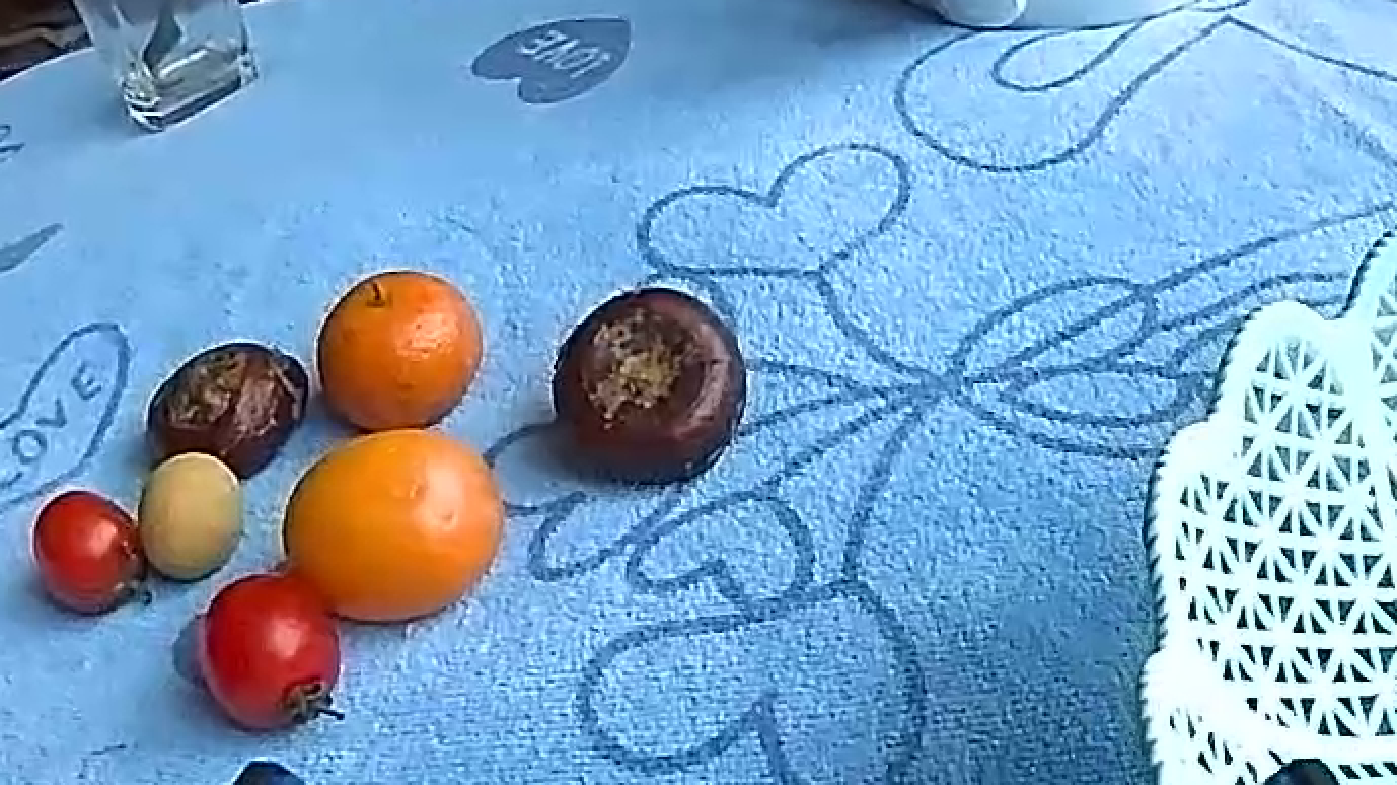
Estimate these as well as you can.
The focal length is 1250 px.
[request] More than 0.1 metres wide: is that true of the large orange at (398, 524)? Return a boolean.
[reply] False
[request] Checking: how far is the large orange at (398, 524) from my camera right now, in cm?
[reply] 23.0 centimetres
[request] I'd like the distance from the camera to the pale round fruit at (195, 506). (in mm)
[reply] 255 millimetres
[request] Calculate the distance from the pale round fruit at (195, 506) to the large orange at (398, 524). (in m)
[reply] 0.062 metres
